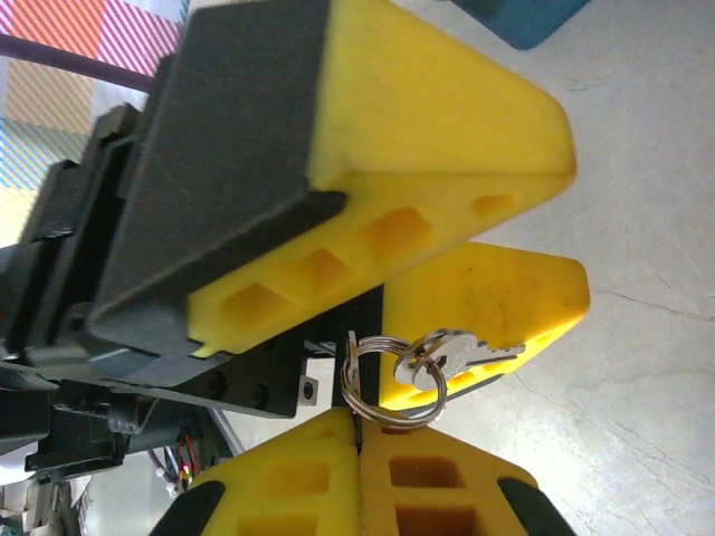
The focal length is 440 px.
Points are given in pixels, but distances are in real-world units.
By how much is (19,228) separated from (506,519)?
2.349ft

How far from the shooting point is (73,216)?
3.16 inches

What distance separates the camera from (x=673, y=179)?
0.158 meters

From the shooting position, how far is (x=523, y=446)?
197 millimetres

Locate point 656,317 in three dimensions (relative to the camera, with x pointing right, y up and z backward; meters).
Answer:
(0.112, -0.018, -0.160)

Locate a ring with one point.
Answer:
(391, 385)

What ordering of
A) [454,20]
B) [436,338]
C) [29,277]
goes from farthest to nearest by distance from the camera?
[454,20]
[436,338]
[29,277]

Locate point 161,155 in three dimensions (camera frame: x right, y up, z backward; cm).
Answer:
(-2.7, 1.6, -6.3)

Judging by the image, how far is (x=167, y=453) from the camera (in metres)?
0.490

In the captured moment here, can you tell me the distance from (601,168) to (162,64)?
0.165m

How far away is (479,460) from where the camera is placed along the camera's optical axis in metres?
0.068

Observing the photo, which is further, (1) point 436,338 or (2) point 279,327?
(1) point 436,338

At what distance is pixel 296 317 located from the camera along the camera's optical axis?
0.071 metres

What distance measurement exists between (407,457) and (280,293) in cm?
3.4

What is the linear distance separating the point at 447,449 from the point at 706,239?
13.9 centimetres

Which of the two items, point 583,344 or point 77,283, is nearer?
point 77,283

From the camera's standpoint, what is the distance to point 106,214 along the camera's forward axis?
8.0 centimetres

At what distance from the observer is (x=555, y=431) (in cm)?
18.6
